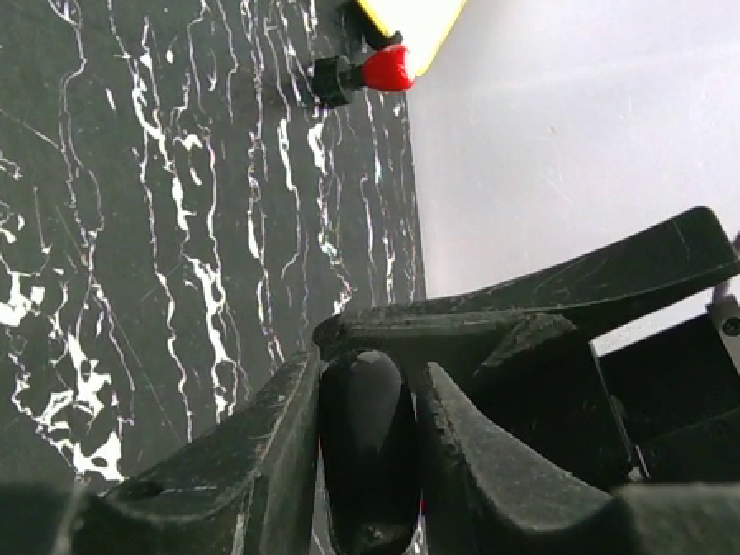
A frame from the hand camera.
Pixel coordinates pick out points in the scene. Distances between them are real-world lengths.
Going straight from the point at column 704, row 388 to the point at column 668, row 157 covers 56 centimeters.
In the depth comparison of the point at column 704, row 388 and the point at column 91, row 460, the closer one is the point at column 704, row 388.
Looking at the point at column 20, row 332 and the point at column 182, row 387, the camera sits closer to the point at column 20, row 332.
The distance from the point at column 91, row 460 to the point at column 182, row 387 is 7 centimeters.
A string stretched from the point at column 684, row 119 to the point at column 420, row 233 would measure 30 centimeters.
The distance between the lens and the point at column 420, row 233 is 75 centimeters.
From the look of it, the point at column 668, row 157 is 68 centimeters from the camera.
